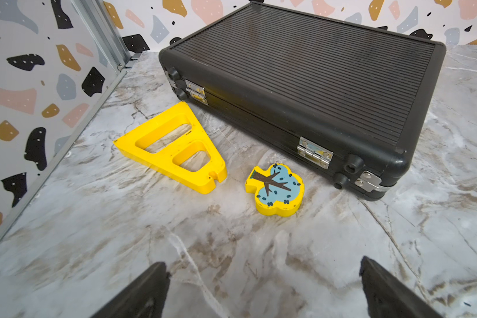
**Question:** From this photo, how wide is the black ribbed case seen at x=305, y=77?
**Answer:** 28.9 cm

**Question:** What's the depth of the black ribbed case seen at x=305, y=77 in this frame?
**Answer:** 21.1 cm

